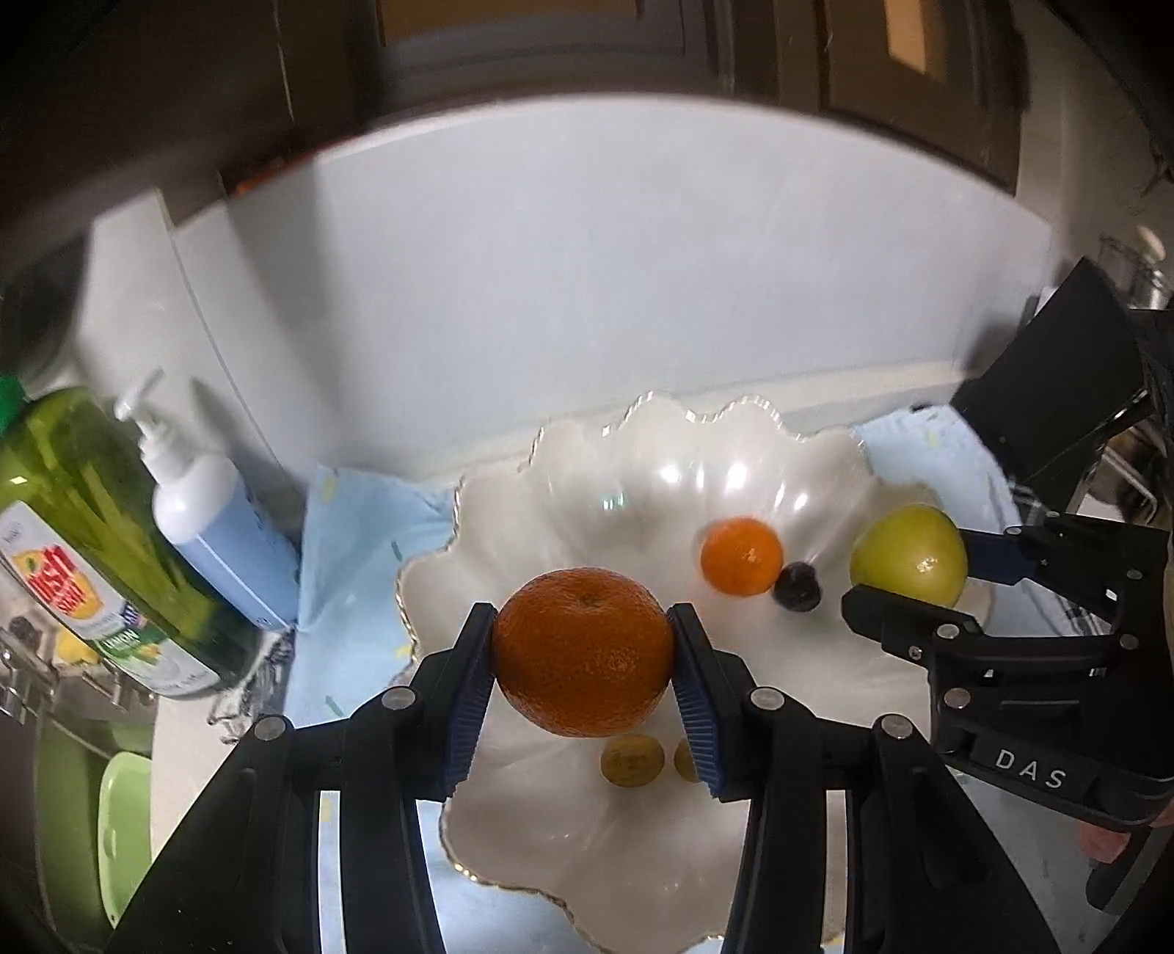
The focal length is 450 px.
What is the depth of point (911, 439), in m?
0.30
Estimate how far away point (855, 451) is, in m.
0.23
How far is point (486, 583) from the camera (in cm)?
22.8
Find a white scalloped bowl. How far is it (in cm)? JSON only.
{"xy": [642, 866], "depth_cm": 13.6}
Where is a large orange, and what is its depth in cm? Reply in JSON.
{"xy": [580, 641], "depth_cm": 9.6}
